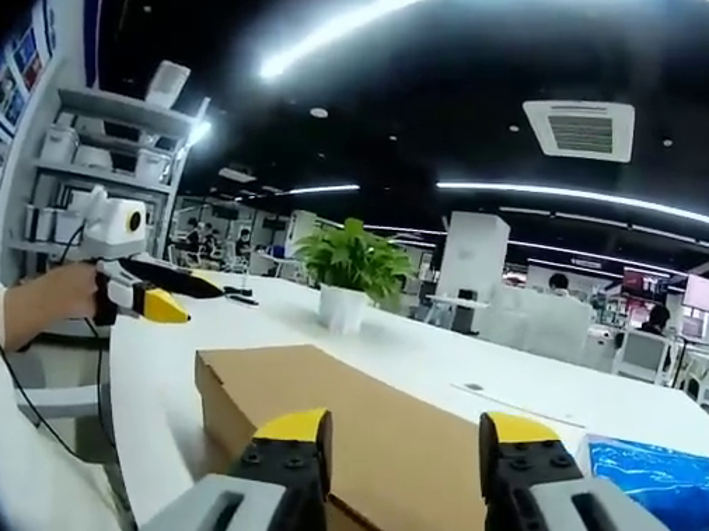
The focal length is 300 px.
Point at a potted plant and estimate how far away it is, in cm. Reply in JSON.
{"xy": [355, 266], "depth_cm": 80.3}
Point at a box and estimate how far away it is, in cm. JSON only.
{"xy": [387, 500], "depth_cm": 11.5}
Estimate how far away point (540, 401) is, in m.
0.529
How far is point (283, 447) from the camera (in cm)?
7.5
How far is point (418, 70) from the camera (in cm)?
199.9
